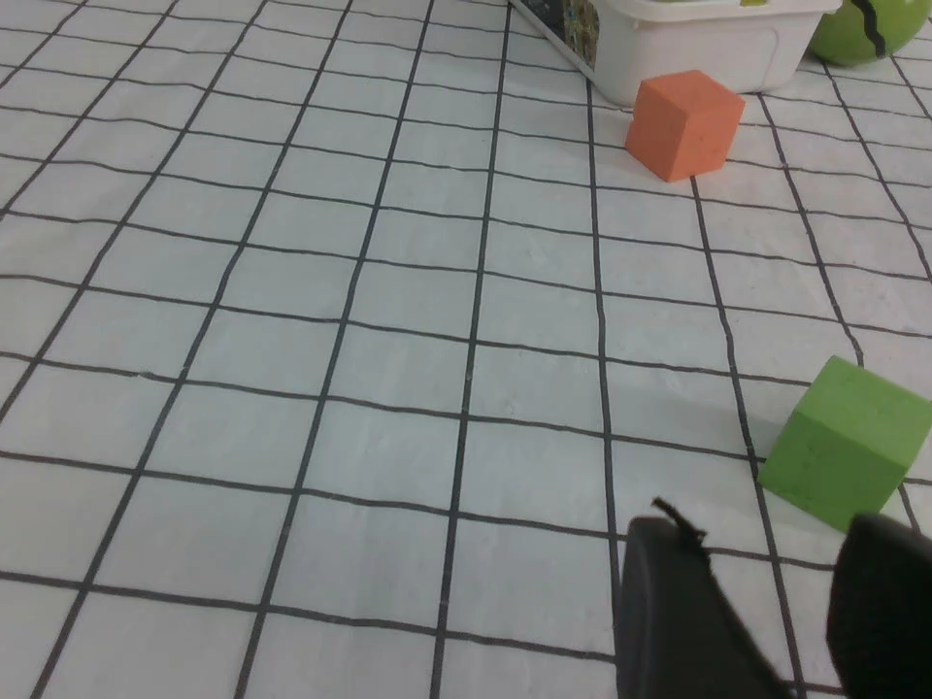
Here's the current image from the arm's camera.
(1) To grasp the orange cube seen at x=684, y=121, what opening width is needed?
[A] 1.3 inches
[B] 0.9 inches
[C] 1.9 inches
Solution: C
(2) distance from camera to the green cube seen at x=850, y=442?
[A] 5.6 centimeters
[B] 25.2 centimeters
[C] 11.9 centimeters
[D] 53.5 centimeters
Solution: B
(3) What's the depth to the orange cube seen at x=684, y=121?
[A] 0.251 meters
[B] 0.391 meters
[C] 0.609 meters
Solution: B
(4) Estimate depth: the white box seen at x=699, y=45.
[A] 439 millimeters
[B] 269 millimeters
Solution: A
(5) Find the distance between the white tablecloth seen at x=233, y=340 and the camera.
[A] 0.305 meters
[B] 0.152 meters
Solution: A
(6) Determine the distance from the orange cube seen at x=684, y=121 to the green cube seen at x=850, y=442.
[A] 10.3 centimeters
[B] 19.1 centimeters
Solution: B
